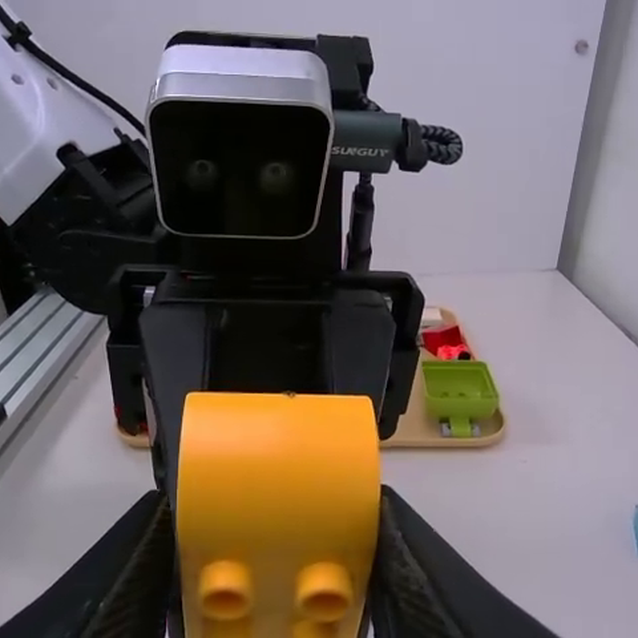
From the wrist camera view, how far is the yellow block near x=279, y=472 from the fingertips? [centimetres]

The yellow block near x=279, y=472 is 1.8 centimetres away.

